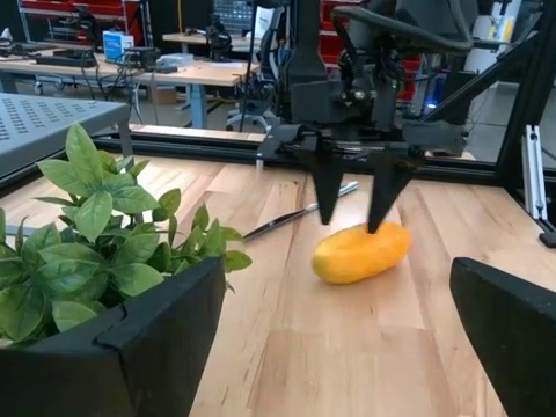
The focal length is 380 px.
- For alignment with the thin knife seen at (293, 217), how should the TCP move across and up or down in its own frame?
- Left by 2.8 centimeters / down by 11.6 centimeters.
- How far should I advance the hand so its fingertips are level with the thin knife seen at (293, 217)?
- 35.7 centimeters.
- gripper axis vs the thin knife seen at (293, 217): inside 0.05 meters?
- No.
